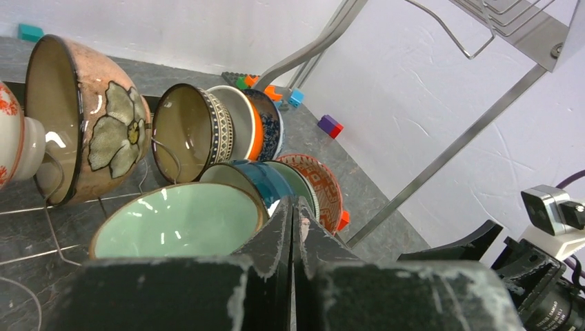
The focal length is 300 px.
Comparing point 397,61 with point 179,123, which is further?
point 397,61

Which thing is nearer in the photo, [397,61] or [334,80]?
[397,61]

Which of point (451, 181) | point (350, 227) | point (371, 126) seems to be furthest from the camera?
point (371, 126)

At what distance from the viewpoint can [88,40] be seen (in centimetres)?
48.8

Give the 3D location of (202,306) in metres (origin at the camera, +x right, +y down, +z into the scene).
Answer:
(-0.010, 0.015, 0.031)

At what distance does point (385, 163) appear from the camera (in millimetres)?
749

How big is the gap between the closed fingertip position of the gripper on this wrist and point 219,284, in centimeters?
11.7

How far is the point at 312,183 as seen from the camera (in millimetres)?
334

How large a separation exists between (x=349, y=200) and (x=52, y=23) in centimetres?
57.9

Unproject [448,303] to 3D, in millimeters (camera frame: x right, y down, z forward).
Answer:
(16, 14, 31)

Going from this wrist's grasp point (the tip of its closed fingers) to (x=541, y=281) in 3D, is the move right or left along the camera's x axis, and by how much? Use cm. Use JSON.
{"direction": "right", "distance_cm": 21.2}

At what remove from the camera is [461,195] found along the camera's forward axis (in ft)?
2.126

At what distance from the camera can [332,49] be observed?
82.0 cm

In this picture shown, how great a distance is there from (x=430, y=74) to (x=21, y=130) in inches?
27.51

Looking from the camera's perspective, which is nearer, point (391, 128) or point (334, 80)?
point (391, 128)

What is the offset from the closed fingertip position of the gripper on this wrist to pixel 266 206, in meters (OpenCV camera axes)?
(-0.022, 0.013, 0.086)

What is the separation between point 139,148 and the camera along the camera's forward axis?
9.57 inches

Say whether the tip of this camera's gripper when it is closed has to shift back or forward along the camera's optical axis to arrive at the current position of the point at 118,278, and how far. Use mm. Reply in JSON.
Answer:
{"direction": "back", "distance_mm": 116}

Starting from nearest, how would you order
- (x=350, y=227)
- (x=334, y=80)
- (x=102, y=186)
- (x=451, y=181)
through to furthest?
(x=102, y=186), (x=350, y=227), (x=451, y=181), (x=334, y=80)

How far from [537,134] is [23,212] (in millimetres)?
768

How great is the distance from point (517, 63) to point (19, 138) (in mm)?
737

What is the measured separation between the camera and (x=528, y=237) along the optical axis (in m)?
0.302

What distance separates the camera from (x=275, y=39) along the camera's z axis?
731mm

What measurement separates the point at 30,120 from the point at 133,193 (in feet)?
0.444

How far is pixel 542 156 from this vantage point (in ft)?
1.824

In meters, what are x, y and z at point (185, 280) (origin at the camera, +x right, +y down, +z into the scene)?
(-0.012, 0.013, 0.033)

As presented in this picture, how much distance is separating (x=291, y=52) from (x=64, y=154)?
65.3cm
